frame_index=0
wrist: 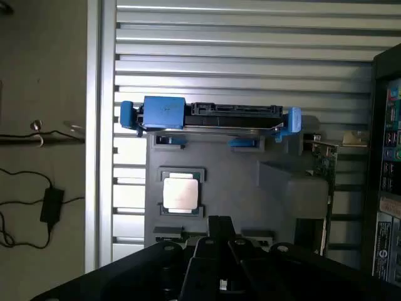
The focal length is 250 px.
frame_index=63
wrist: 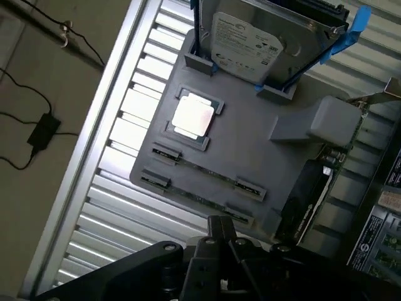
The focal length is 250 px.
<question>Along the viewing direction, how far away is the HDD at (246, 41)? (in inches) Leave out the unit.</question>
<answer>8.1</answer>
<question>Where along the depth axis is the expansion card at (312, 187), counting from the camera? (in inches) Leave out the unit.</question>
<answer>9.3</answer>
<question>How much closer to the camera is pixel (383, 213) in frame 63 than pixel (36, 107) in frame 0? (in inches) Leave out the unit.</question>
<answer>36.8</answer>
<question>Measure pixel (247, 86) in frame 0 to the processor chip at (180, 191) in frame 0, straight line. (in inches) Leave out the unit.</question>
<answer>6.3</answer>
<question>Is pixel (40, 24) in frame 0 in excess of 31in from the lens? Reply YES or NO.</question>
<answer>YES</answer>
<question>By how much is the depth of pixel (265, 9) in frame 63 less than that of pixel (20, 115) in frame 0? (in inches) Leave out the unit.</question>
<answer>42.2</answer>
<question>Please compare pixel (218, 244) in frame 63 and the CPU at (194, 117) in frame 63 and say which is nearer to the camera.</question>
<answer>pixel (218, 244) in frame 63</answer>
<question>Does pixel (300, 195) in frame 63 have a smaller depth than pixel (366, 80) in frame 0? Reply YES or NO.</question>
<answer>YES</answer>
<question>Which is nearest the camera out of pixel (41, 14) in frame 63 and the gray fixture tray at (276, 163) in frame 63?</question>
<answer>gray fixture tray at (276, 163) in frame 63</answer>
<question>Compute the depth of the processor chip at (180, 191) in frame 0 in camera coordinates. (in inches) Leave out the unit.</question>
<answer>11.9</answer>
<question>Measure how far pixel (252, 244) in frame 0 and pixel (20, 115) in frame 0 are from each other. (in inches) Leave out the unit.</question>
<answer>58.0</answer>
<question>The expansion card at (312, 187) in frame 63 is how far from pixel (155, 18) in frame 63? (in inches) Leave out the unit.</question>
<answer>10.9</answer>
